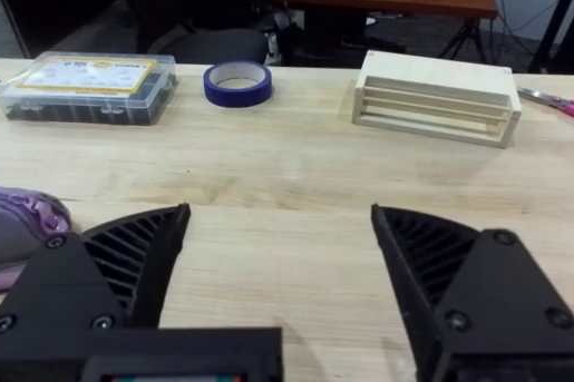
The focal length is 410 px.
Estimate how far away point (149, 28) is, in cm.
161.9
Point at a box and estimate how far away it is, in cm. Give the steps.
Location: (109, 88)
Edge pixels: (3, 85), (172, 90)
Span in the image = sqrt((172 - 3)^2 + (90 - 85)^2) = 169 px
True span ≈ 20.9 cm
Depth = focal length * true span / span in the image = 410 * 20.9 / 169 = 50.7 cm
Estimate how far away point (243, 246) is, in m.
0.36
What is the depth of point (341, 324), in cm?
30.8
